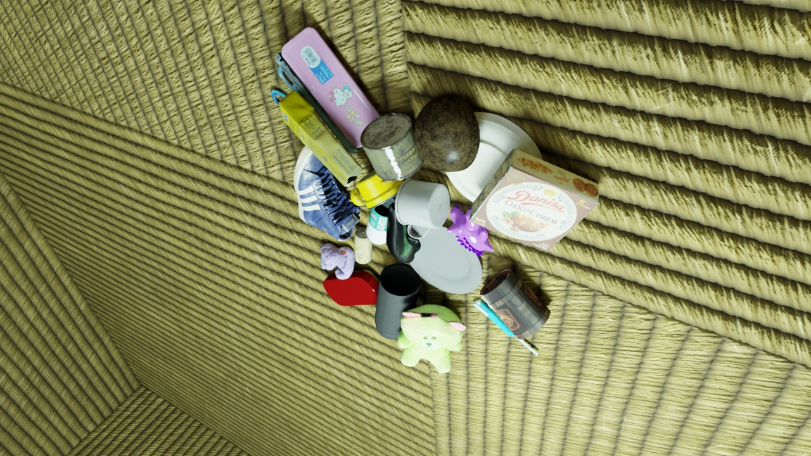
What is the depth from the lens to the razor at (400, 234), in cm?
110.1
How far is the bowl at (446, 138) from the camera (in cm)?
90.0
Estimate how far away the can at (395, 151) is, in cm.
97.0
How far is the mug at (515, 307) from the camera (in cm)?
107.9
